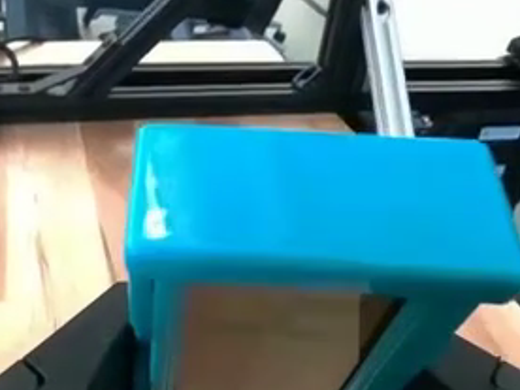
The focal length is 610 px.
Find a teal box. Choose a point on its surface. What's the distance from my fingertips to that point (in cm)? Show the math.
Where the fingertips would meet: pixel (238, 322), depth ≈ 11.0 cm
Teal box: pixel (325, 242), depth ≈ 5.0 cm
Forward = object depth - fingertip depth = 5.0 - 11.0 = -6.0 cm
Right of the fingertips ≈ 0.2 cm
Down from the fingertips ≈ -1.7 cm
Straight-line distance = √(forward² + right² + down²) = √((-6.0)² + 0.2² + (-1.7)²) = 6.2 cm
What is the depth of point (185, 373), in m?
0.07
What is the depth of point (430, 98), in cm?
56.5
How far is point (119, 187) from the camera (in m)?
0.42
